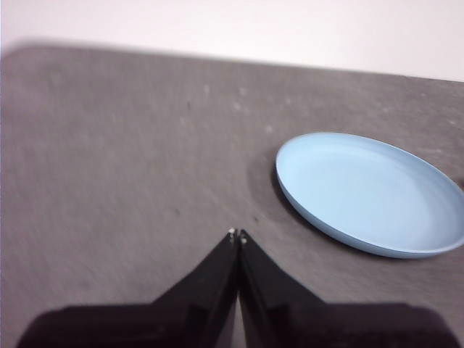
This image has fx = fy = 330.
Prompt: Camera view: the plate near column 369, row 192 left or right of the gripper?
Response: Right

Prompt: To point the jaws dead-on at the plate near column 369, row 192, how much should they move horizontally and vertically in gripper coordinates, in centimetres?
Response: 14.6 centimeters right; 7.5 centimeters down

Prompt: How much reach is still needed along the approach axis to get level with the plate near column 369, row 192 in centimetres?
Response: 22.2 centimeters

